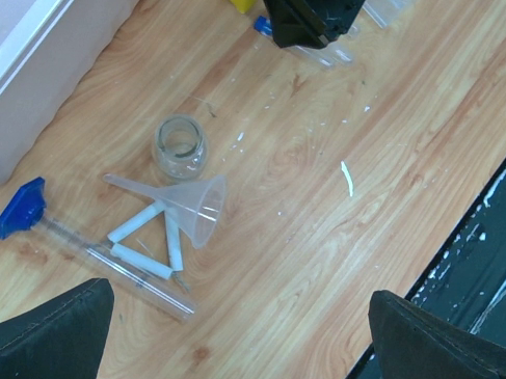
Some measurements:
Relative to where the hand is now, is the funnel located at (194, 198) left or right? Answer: left
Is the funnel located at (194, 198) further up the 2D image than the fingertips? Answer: yes
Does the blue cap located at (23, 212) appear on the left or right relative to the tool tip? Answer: left
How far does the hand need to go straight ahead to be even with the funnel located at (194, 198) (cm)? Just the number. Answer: 17.9
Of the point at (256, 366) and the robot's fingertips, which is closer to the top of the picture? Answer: the robot's fingertips
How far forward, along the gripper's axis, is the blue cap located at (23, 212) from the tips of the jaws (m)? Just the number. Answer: 0.152
